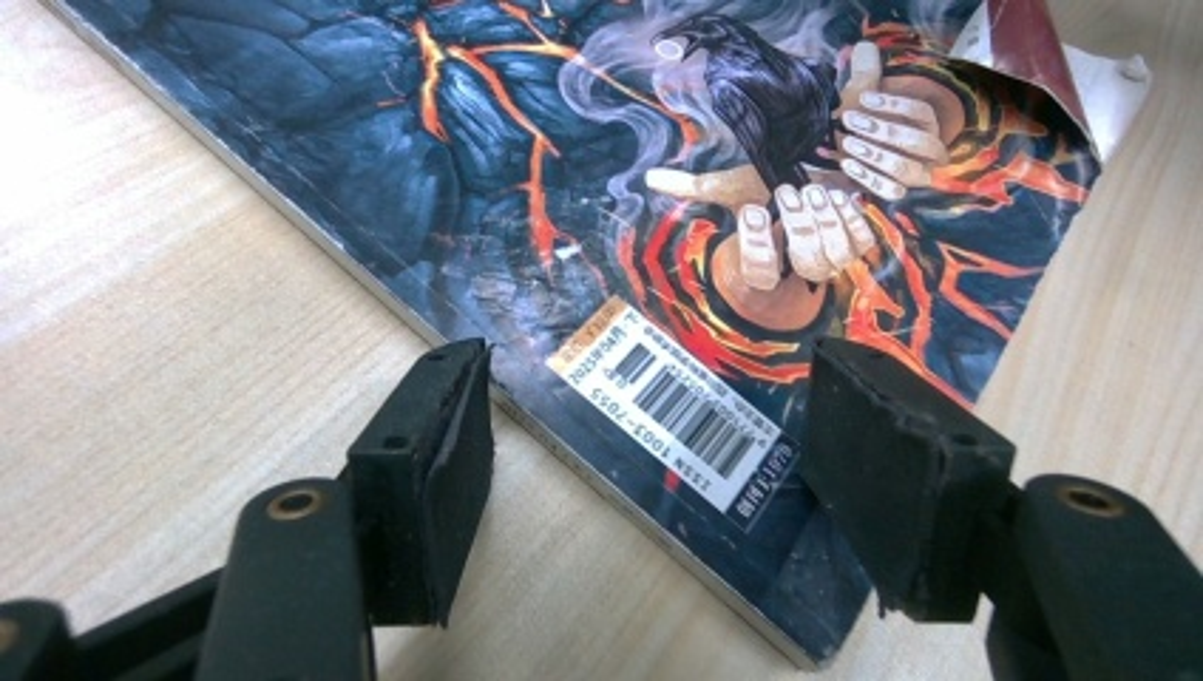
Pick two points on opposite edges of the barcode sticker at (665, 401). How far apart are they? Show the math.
True size ≈ 1.6 cm
Opposite edges: (635, 437), (697, 363)
Size in the image = √((697 - 635)² + (437 - 363)²) = 97 px
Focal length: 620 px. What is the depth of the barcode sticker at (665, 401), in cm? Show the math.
Distance = focal length · true size / size in the image = 620 · 1.6 / 97 = 10.2 cm
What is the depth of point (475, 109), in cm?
12.8
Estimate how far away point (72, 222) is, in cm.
12.6
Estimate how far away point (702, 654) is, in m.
0.113
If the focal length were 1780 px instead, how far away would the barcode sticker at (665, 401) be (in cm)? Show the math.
Distance = focal length · true size / size in the image = 1780 · 1.6 / 97 = 29.4 cm
